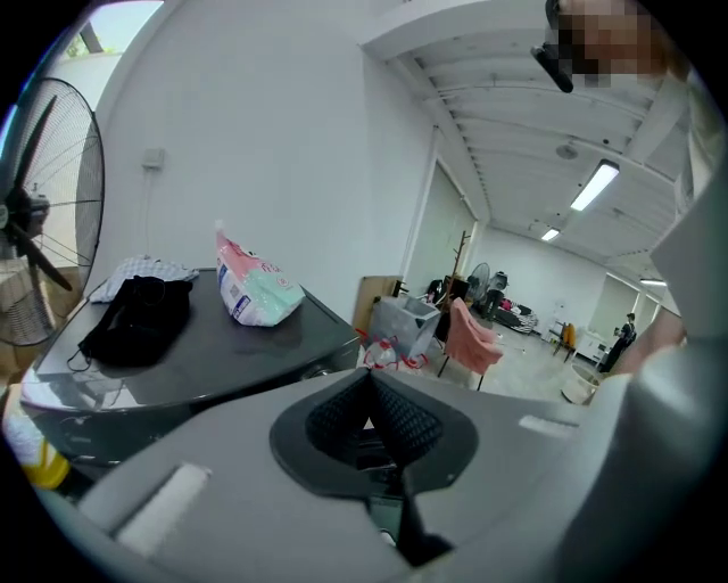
The distance between the camera and the pink fabric-draped chair at pixel (x=469, y=338) comes out to 157 centimetres.
The camera depth at the surface at (x=464, y=195) is 279 centimetres.
The camera sees the surface at (x=269, y=220) at a depth of 74 centimetres.
Of the surface at (x=332, y=235) and the surface at (x=423, y=202), the one nearer the lens is the surface at (x=332, y=235).
In this photo, of the surface at (x=213, y=367) and the surface at (x=263, y=333), the one closer to the camera is the surface at (x=213, y=367).
